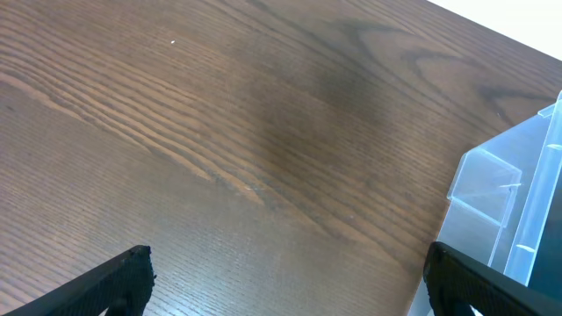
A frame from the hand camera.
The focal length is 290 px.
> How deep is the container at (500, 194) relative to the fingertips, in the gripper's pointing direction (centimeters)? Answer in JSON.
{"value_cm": 21.0}
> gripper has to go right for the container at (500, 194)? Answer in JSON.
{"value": true}
